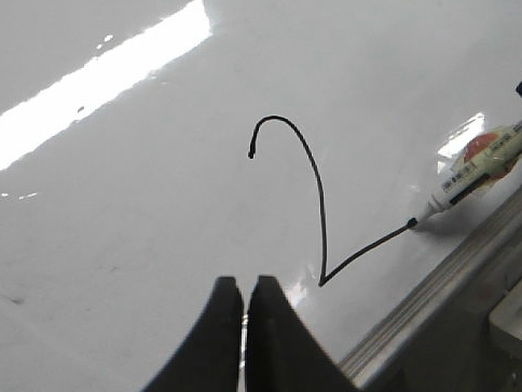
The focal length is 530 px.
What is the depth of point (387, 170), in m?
0.354
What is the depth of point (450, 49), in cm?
40.7
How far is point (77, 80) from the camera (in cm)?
31.9
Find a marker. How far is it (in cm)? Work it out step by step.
Pixel: (488, 162)
Edge pixels: (467, 146), (488, 182)
Size in pixels = sqrt((488 - 467)^2 + (182 - 146)^2) = 42 px
True size: about 2.6 cm
Depth = focal length * true size / size in pixels = 530 * 2.6 / 42 = 32.8 cm
